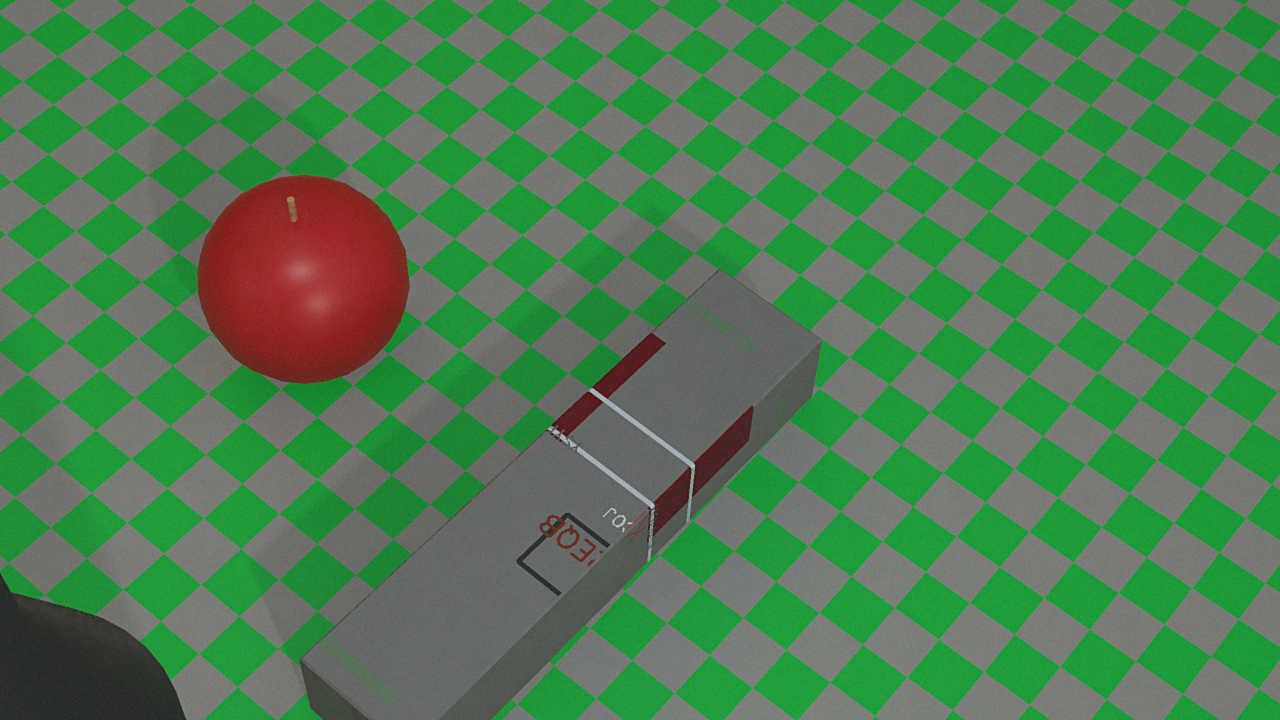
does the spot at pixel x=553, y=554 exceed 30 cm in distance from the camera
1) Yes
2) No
1) Yes
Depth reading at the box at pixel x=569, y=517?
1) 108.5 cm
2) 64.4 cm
2) 64.4 cm
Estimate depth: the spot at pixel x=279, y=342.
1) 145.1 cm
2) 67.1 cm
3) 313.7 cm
2) 67.1 cm
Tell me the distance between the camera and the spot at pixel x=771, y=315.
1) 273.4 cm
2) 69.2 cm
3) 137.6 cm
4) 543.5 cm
2) 69.2 cm
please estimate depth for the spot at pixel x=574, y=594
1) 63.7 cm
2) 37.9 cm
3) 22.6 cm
1) 63.7 cm
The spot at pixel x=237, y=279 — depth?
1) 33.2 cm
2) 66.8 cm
2) 66.8 cm
